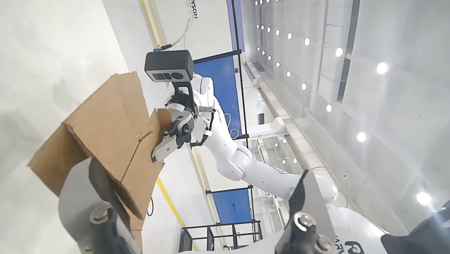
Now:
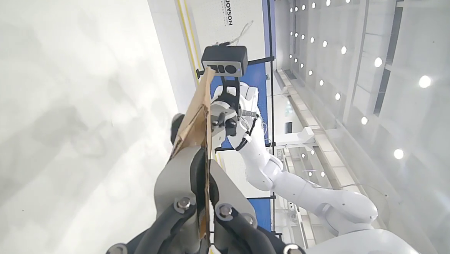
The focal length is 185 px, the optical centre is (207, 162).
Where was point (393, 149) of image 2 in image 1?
[356, 133]
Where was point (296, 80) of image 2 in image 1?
[264, 72]
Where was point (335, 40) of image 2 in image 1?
[299, 32]
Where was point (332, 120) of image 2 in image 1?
[300, 109]
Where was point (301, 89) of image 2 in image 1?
[270, 81]
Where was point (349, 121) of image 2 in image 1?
[315, 109]
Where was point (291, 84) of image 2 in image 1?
[260, 77]
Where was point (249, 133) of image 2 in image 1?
[208, 129]
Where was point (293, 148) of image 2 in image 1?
[266, 138]
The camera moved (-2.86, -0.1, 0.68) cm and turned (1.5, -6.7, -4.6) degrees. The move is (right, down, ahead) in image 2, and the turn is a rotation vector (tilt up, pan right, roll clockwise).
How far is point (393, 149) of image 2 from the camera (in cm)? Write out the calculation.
In image 1: (356, 133)
Lens distortion: too large to triangulate
Depth ≈ 374.9 cm
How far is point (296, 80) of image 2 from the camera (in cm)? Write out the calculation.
In image 1: (264, 72)
Lens distortion: small
With the camera's turn undone = (264, 72) rotated by (-1.5, 6.7, 4.6) degrees = (295, 80)
Disparity in x = 295 - 296 = -1 px, too small to triangulate
Depth ≈ 676.6 cm
